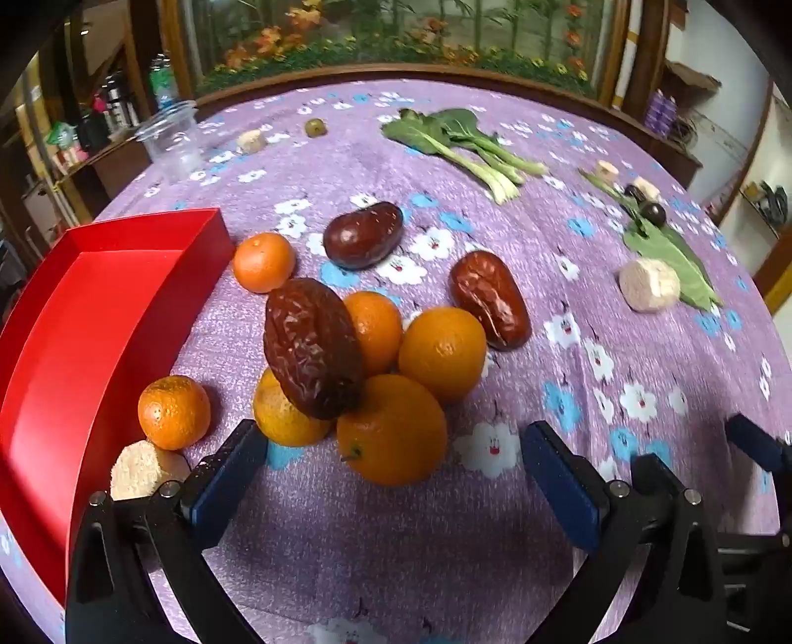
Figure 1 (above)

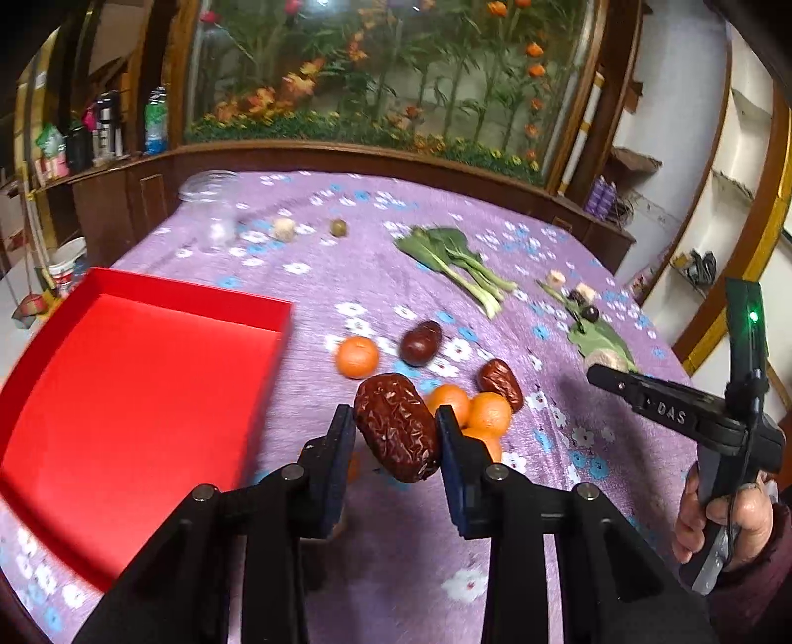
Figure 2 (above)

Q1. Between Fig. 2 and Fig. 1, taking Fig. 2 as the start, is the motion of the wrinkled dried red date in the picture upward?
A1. yes

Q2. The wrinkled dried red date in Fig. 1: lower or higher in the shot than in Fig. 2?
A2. higher

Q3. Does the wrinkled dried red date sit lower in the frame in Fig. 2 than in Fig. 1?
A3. yes

